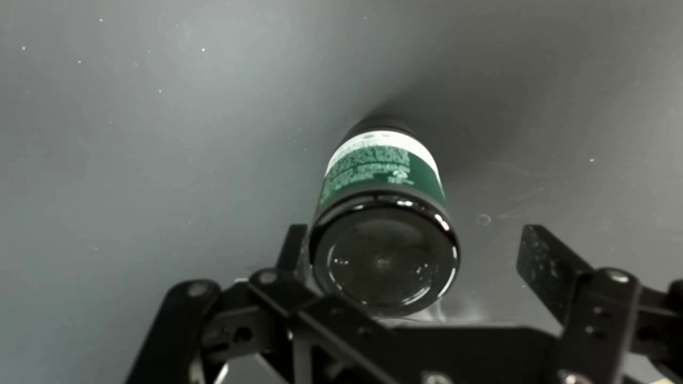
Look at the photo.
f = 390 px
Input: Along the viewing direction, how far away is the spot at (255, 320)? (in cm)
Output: About 11.3 cm from the camera.
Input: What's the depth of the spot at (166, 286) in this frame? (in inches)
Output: Approximately 13.4 in.
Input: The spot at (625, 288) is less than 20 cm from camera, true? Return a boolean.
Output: true
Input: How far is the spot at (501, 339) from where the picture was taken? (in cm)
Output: It's about 9.2 cm away.
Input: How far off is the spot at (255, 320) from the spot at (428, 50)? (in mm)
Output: Close to 188 mm.
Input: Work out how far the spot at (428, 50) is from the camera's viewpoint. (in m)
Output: I'd estimate 0.234 m.
